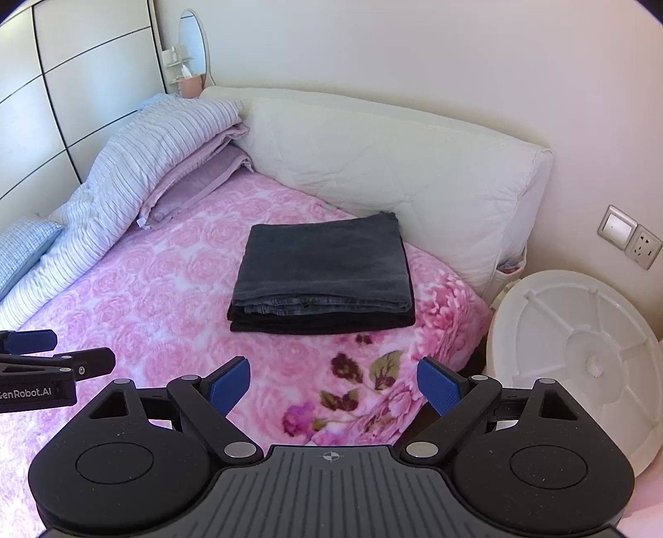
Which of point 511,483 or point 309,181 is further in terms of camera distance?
point 309,181

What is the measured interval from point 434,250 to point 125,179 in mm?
863

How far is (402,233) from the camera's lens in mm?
660

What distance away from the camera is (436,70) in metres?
0.559

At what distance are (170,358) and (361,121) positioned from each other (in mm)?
667

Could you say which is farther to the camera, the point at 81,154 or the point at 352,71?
the point at 81,154

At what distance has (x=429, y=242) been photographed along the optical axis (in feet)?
2.043

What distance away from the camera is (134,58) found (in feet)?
4.150

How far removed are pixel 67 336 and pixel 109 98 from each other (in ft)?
5.347

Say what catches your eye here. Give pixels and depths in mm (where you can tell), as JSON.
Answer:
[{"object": "wall socket", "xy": [644, 247]}, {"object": "pink rose blanket", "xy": [165, 298], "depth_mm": 658}]

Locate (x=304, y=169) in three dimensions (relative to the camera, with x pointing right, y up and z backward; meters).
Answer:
(-0.046, 0.320, -0.808)

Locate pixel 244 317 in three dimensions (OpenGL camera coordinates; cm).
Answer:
(-14.1, -6.0, -54.8)

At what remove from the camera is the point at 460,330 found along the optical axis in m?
0.596

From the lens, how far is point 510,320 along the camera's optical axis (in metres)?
0.473

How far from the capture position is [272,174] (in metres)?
0.939

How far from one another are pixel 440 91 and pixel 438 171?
241 millimetres

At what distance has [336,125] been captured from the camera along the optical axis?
68.7 centimetres

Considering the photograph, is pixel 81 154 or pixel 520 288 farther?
pixel 81 154
